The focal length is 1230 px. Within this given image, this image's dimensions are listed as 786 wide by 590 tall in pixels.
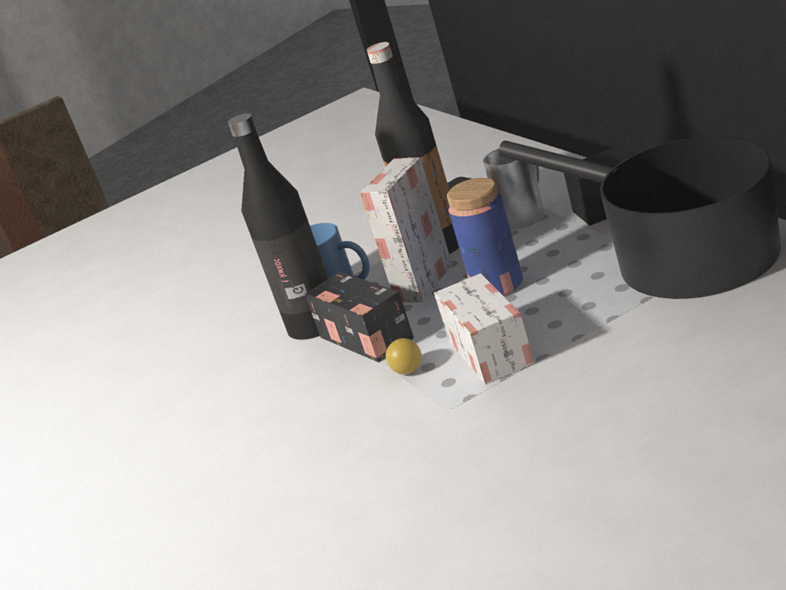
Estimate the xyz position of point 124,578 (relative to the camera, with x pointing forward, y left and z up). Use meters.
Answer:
(1.282, 0.279, -0.295)

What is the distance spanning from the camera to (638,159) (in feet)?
5.09

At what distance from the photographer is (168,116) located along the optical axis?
551.7 cm

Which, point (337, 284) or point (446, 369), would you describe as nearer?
point (446, 369)

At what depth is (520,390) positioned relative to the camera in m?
1.38

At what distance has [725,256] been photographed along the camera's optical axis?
141.0 centimetres

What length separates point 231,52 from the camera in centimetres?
584.6

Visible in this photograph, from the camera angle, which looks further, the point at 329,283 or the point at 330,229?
the point at 330,229

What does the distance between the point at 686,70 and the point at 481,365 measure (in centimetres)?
74.1

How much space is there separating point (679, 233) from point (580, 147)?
88.2 cm

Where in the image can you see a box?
(407, 229)

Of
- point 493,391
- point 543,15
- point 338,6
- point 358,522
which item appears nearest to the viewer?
point 358,522

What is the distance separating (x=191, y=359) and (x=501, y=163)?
0.51 meters

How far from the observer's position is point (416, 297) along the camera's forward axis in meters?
1.62

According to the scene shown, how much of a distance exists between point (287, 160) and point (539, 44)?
49.7cm

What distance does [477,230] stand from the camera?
59.91 inches

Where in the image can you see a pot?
[688, 238]

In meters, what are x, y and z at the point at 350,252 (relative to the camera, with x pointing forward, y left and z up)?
(1.813, 0.062, 0.062)

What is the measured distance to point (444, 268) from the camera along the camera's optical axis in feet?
5.47
